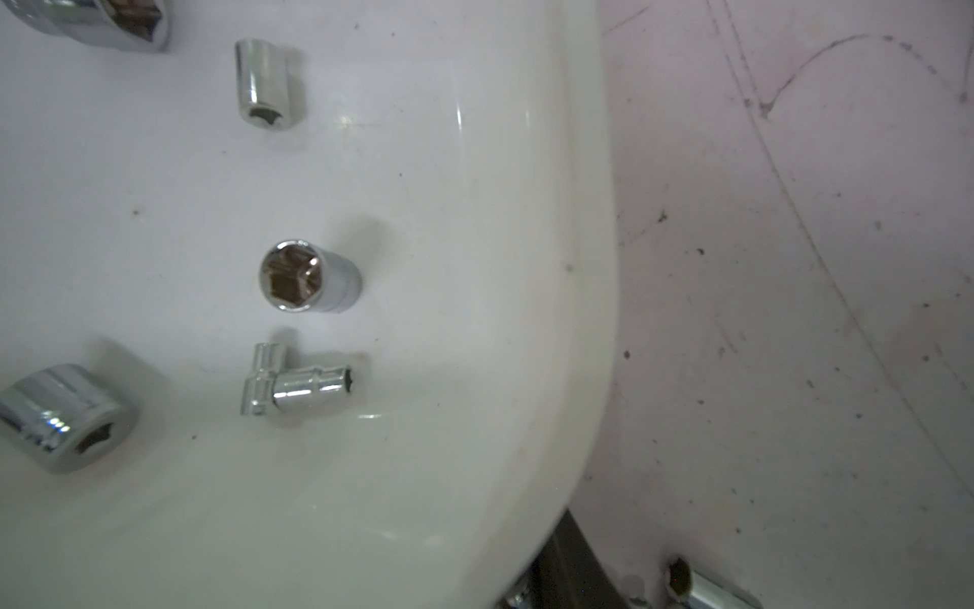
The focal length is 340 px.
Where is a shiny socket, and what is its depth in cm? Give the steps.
Position in the image: (309, 280)
Edges: (258, 276), (360, 276)
Span in the image = 360 - 258 = 102 px
True span ≈ 2.6 cm
Distance = focal length * true span / span in the image = 340 * 2.6 / 102 = 8.7 cm
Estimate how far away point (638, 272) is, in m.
0.11
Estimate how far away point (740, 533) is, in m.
0.11
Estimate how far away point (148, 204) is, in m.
0.10
